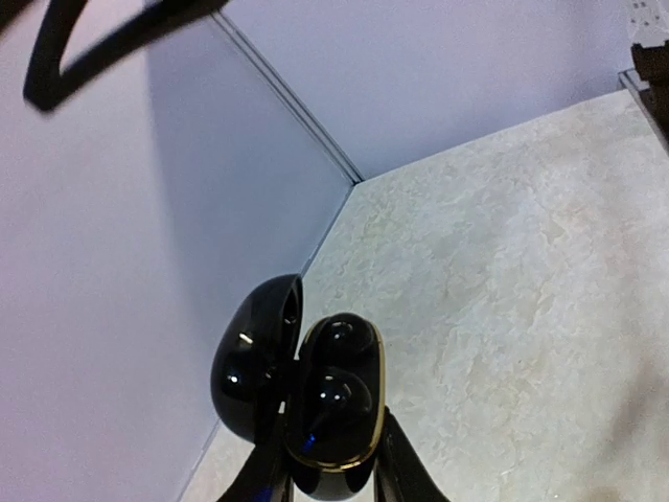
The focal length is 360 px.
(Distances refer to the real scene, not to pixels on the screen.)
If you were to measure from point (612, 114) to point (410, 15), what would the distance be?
1.418ft

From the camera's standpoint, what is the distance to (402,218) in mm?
667

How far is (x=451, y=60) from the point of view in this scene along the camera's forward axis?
2.124 ft

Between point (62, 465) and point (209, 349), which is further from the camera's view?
point (209, 349)

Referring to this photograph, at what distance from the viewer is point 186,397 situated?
56.6 centimetres

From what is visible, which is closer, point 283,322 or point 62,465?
point 283,322

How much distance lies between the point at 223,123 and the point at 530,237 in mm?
648

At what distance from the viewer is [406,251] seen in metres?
0.588

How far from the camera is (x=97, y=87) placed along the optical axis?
53.7 centimetres

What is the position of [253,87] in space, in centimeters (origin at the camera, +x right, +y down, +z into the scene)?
(-19.5, -39.7, 81.7)

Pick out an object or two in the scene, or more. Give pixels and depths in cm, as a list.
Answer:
- open black charging case (337, 443): 6.7 cm

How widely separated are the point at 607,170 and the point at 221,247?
0.682 metres

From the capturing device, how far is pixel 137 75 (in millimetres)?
601

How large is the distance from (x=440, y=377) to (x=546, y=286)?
0.527 ft

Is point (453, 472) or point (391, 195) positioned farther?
point (391, 195)

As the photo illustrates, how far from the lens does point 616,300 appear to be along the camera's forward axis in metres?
0.280

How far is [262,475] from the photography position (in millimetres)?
65

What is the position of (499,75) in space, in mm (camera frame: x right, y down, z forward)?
(348, -353, 625)
